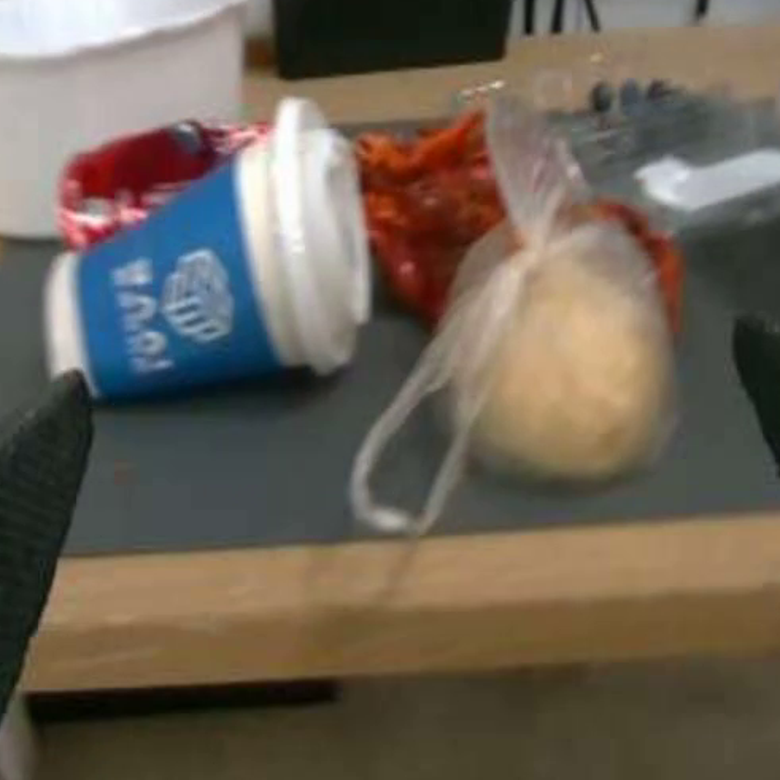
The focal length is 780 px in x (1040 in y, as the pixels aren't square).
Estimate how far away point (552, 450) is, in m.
0.269
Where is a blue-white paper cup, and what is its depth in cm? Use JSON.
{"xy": [240, 283], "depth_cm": 30.1}
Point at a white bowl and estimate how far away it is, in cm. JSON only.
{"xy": [34, 77], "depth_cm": 41.3}
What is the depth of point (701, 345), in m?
0.346
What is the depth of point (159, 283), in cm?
31.2
